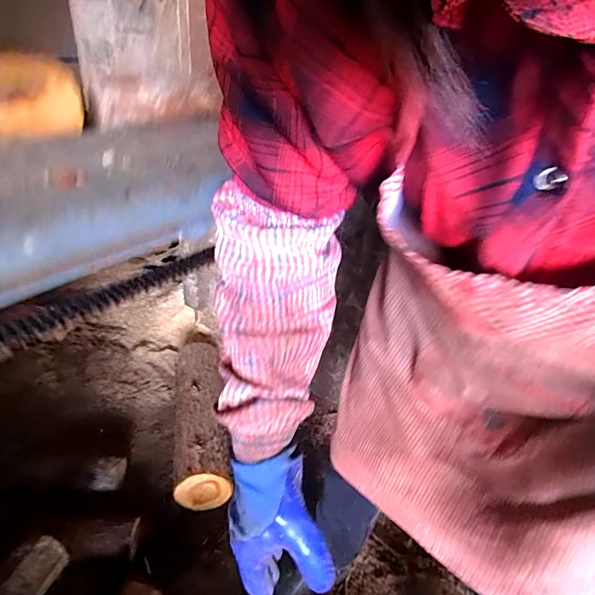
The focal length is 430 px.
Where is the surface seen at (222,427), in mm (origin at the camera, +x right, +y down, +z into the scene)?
(-198, 346, 1139)

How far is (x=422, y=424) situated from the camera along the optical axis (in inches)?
22.03

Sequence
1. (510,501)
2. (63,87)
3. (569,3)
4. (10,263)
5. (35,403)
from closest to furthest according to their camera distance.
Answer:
(569,3) < (10,263) < (63,87) < (510,501) < (35,403)

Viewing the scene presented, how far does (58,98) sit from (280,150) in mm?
279

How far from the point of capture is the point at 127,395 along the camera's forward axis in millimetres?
1415

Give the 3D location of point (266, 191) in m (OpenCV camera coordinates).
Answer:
(-0.023, -0.078, 0.316)

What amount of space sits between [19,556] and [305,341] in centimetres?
75.1

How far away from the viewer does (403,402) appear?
57.2cm

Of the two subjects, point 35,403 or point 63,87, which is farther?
point 35,403

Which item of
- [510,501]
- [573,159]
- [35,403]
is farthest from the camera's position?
[35,403]

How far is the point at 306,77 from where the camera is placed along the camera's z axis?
0.720ft

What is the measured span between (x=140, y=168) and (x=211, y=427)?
2.737 feet

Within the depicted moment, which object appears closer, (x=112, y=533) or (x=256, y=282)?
(x=256, y=282)

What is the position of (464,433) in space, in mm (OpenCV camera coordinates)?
(211, 173, 543)

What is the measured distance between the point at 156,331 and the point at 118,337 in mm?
137

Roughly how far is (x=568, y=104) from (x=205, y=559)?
110.9cm

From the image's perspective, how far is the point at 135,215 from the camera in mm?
380

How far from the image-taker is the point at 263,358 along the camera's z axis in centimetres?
37.9

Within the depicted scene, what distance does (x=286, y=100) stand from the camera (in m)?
0.245

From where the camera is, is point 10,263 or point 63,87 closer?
point 10,263

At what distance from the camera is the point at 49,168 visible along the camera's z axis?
0.384 m

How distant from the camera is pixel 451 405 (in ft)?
1.819

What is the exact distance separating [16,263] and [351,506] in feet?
2.330
